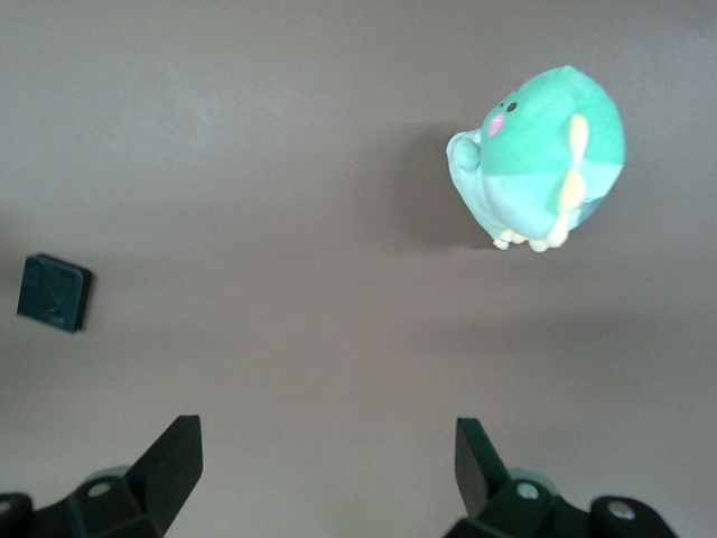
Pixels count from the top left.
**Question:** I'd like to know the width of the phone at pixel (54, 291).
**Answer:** roughly 7.8 centimetres

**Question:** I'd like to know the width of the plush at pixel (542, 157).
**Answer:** roughly 11.0 centimetres

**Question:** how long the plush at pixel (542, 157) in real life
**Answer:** roughly 16.5 centimetres

